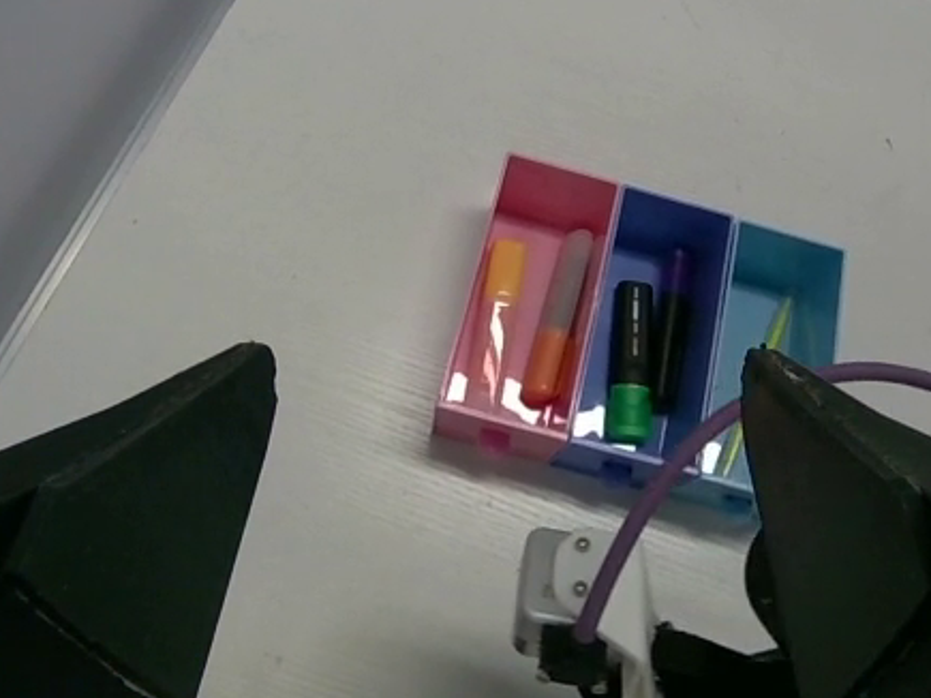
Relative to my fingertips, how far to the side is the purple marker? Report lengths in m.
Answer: right by 0.092
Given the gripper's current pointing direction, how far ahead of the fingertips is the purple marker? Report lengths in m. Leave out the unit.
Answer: 0.237
